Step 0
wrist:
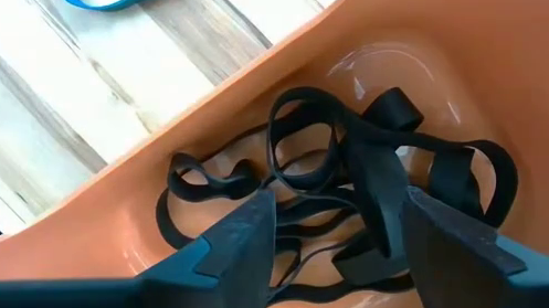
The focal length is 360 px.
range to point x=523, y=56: 14.0 centimetres
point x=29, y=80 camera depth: 23.9 centimetres
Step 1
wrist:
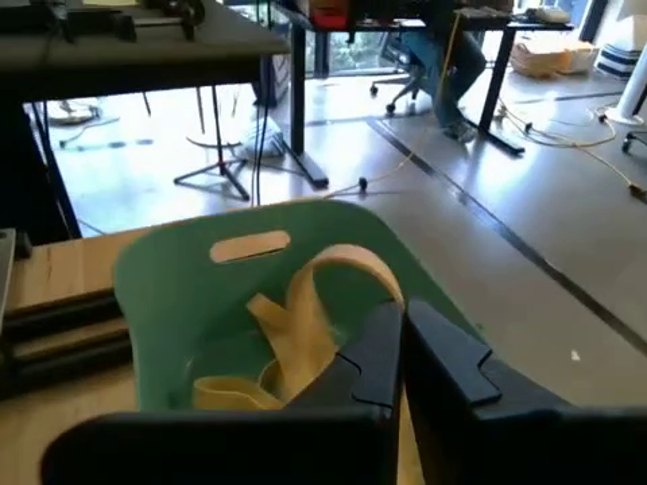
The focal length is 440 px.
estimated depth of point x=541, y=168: 262.3 centimetres
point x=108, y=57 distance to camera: 55.1 centimetres
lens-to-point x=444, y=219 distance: 213.8 centimetres
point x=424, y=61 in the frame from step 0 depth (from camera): 19.8 centimetres
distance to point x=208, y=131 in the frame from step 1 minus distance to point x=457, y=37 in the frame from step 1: 35.1 centimetres
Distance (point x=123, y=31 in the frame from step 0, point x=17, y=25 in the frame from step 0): 6.7 centimetres
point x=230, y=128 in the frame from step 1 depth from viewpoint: 272.2 centimetres
